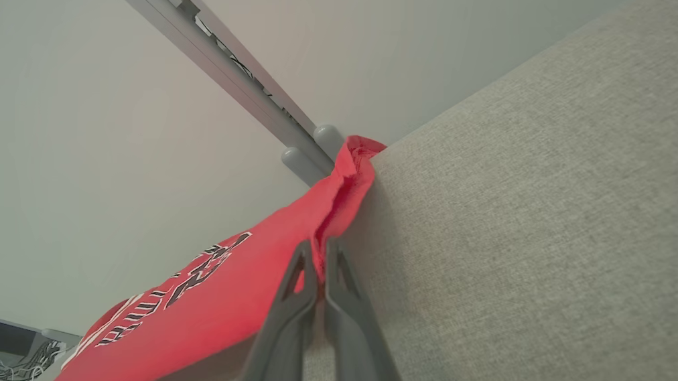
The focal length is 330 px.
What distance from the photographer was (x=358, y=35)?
0.448 meters

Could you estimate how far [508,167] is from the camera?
0.569 feet

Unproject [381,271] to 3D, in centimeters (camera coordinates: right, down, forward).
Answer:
(2.2, 4.3, 17.5)

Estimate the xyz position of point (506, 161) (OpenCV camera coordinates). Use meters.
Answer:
(0.085, -0.015, 0.177)

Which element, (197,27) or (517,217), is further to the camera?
(197,27)

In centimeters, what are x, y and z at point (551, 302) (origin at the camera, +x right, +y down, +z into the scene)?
(7.9, 4.2, 12.4)

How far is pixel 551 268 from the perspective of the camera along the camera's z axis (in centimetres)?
13.2

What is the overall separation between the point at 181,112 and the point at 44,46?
0.180 meters

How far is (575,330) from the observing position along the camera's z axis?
0.115m

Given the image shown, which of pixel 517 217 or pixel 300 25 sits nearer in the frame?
pixel 517 217

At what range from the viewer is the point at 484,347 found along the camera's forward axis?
127mm

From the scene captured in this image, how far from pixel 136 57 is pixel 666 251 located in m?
0.529

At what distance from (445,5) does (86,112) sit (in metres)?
0.518

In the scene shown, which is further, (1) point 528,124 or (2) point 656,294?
(1) point 528,124

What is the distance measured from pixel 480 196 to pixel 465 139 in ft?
0.156

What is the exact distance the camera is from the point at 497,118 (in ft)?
0.659

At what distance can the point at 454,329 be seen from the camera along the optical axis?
0.136 metres

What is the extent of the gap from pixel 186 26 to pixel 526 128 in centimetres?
41.2

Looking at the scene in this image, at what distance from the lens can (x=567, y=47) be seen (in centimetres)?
20.7

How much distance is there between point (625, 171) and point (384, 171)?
0.409 ft

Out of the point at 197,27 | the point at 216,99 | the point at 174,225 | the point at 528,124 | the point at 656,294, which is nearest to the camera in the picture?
the point at 656,294

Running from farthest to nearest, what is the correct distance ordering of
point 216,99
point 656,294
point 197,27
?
point 216,99
point 197,27
point 656,294

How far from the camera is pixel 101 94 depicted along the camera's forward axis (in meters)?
0.450
